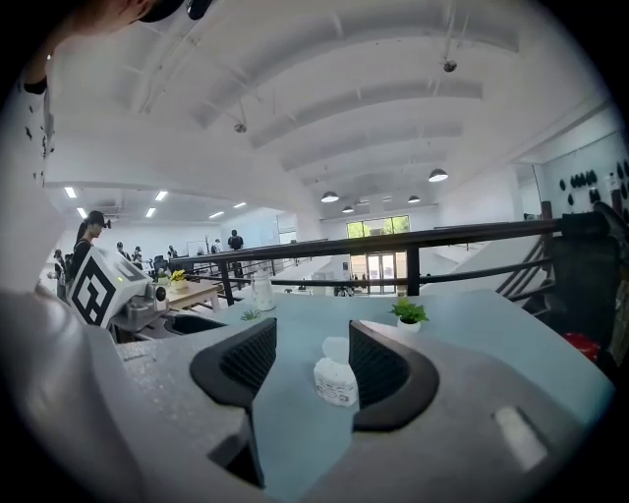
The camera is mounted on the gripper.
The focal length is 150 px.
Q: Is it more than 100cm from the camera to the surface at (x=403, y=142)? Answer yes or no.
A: Yes.
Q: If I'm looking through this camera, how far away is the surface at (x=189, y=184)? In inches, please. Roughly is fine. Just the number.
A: 90
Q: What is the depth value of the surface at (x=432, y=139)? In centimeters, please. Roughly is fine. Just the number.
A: 284
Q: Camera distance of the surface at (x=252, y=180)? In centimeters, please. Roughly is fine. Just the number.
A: 374
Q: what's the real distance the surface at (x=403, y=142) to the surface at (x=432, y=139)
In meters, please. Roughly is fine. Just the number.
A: 0.87
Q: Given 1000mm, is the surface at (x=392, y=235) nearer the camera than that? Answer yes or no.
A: Yes.
